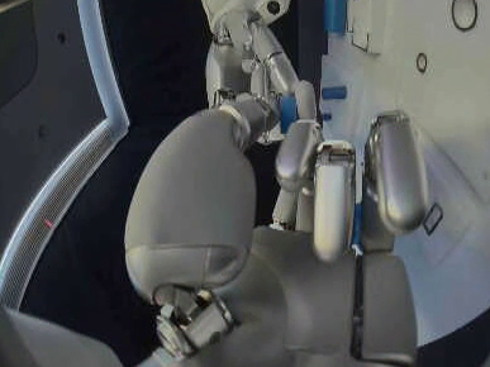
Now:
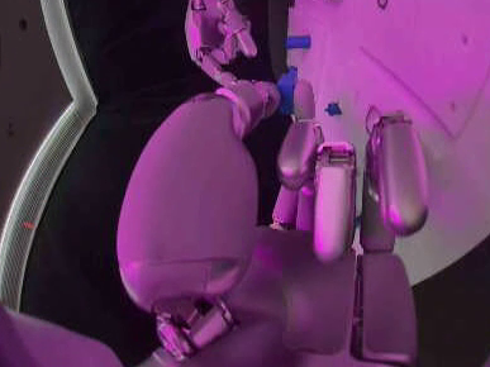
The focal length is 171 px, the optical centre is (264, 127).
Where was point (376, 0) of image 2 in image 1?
[415, 63]
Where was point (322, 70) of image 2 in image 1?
[357, 123]
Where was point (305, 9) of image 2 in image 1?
[340, 61]
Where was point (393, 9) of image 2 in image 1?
[431, 74]
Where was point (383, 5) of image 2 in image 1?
[422, 69]
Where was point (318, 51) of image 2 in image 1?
[353, 104]
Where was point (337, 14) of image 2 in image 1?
[374, 70]
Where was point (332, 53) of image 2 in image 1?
[368, 108]
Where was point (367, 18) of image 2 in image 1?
[405, 79]
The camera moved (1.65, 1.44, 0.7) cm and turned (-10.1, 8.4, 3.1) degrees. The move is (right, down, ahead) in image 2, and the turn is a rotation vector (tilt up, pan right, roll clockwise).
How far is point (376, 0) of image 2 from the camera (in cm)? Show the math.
Same point in image 1: (415, 63)
Lens distortion: too large to triangulate
Depth: about 10.9 cm
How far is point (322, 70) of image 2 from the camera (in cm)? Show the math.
Same point in image 1: (357, 123)
Lens distortion: too large to triangulate
Depth: about 23.5 cm
